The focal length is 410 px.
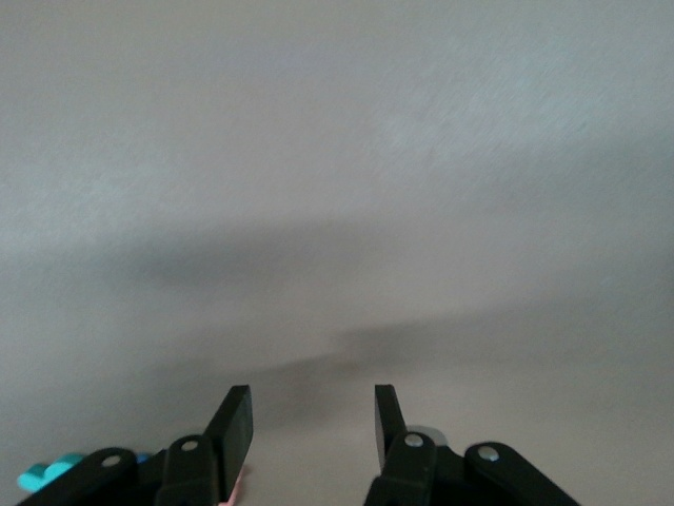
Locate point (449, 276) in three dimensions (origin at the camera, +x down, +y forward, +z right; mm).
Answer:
(11, 205, 55)

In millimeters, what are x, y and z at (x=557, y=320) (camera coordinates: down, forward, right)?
(34, 207, 112)

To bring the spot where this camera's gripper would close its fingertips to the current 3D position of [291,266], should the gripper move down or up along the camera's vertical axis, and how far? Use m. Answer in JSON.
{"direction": "up", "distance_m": 0.054}

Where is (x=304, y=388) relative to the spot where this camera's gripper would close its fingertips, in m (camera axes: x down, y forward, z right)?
(0.011, 0.053, -0.008)

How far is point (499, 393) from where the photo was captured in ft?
0.704

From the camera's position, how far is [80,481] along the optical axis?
0.321ft

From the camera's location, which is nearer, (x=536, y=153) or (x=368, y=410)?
(x=536, y=153)

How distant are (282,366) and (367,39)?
16.7 centimetres

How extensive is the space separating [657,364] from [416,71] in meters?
0.194

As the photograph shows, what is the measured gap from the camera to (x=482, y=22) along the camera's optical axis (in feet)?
0.613

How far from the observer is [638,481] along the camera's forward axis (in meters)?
0.220

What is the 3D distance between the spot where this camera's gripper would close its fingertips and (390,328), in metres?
0.063

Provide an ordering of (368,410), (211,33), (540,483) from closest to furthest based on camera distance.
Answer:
(540,483), (211,33), (368,410)

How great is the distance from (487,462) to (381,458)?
43 mm

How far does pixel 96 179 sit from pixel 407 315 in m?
0.171

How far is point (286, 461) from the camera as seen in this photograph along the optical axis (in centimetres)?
22.4

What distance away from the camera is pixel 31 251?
20.9 cm

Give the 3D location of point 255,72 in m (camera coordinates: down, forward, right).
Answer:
(-0.087, 0.192, -0.040)

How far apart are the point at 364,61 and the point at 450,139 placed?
55 mm

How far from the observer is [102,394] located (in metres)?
0.221

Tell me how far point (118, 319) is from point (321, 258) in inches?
4.44

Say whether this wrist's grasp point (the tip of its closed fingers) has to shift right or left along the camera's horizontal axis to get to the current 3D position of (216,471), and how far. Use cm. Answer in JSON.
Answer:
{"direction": "left", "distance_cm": 2.3}

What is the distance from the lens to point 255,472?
22.6 centimetres

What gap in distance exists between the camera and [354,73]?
0.192m

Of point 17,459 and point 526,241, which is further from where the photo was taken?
point 17,459

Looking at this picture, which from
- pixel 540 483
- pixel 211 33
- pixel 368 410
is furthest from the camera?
pixel 368 410

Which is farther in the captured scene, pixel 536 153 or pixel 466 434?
pixel 466 434
